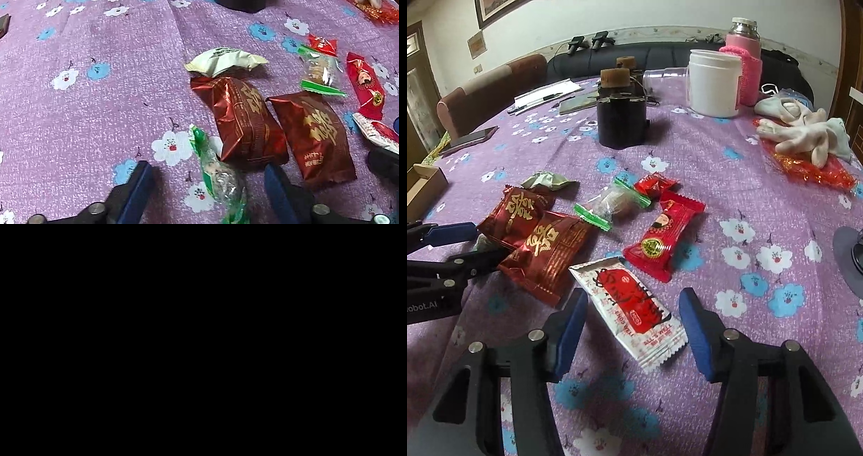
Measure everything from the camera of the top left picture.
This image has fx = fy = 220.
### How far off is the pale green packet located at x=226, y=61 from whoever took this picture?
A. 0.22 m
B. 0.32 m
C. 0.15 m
C

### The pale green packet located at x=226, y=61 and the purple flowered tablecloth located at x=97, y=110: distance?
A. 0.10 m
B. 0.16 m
A

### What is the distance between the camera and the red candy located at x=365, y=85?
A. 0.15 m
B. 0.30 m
A

